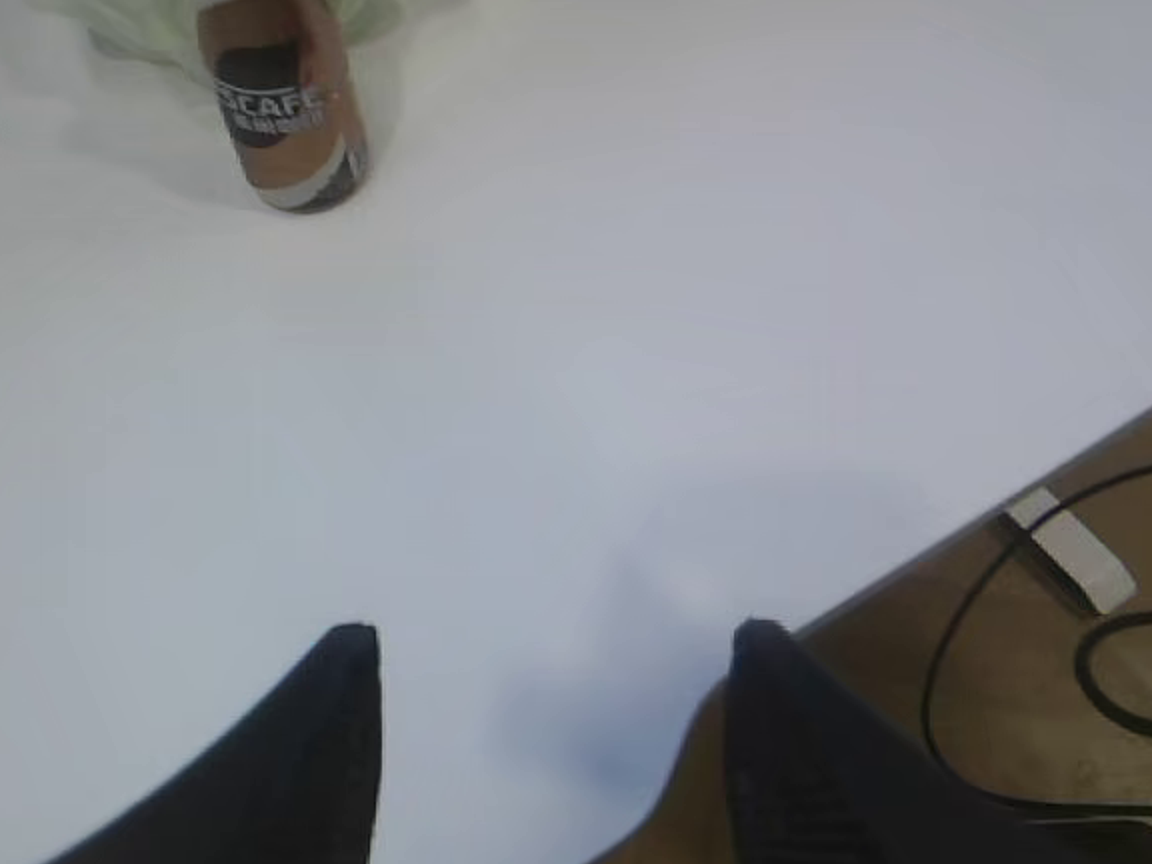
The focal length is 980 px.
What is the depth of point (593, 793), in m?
0.32
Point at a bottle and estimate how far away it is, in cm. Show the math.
Location: (275, 51)
Edges: (223, 107), (349, 76)
Span in pixels = sqrt((349 - 223)^2 + (107 - 76)^2) = 130 px
Real span: about 5.3 cm
Depth = focal length * real span / span in pixels = 980 * 5.3 / 130 = 40.0 cm
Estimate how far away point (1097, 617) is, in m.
1.10
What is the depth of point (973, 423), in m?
0.39
